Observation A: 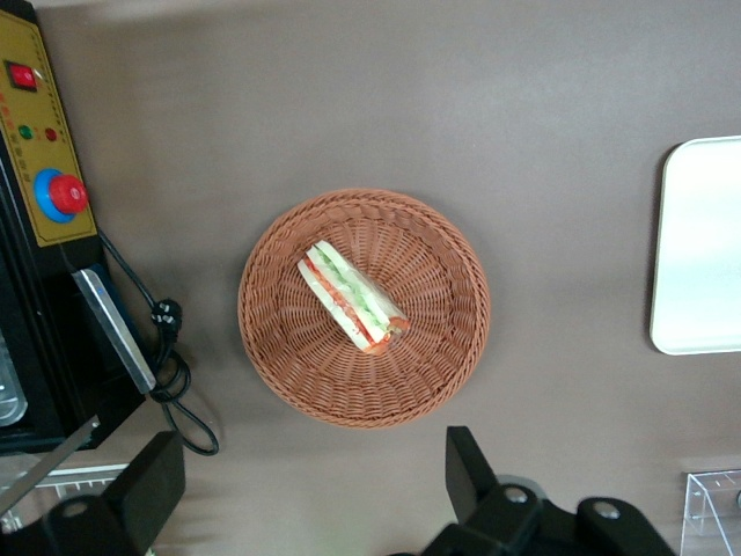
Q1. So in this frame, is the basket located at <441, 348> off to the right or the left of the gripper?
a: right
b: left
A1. a: right

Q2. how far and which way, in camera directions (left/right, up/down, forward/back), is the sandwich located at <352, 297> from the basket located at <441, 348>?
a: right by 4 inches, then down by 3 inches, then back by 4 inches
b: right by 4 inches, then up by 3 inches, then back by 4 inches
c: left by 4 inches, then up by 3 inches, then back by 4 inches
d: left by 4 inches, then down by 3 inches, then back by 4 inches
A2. c: left by 4 inches, then up by 3 inches, then back by 4 inches

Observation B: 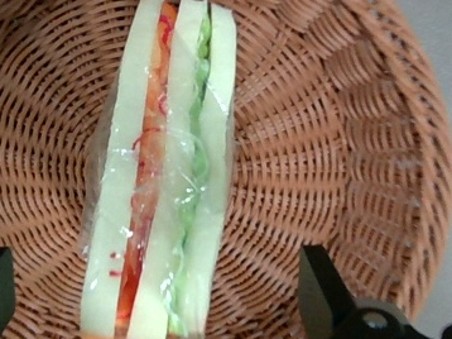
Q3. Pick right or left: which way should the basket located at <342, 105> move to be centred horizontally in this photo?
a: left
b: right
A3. a: left

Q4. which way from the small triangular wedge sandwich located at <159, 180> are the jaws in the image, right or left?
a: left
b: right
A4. b: right

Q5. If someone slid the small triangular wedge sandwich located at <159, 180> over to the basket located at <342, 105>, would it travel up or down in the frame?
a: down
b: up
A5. b: up

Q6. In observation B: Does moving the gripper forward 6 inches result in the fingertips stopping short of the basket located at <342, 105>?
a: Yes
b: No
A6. b: No

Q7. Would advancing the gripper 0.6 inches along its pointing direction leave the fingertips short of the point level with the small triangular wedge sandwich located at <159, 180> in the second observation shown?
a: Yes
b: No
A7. a: Yes

